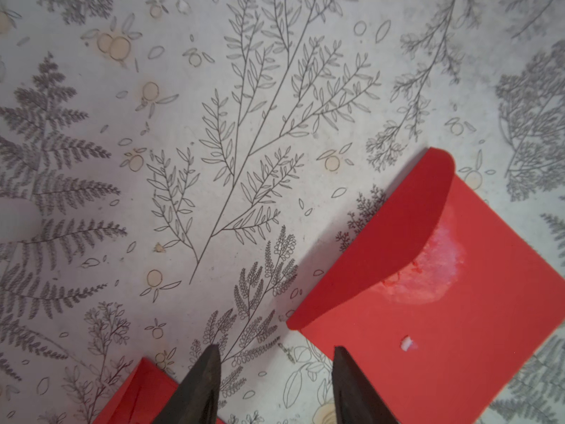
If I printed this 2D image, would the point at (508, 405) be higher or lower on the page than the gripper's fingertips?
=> Lower.
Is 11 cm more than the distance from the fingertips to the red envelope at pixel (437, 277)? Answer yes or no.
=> Yes.
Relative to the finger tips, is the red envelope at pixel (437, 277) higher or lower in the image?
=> Higher.
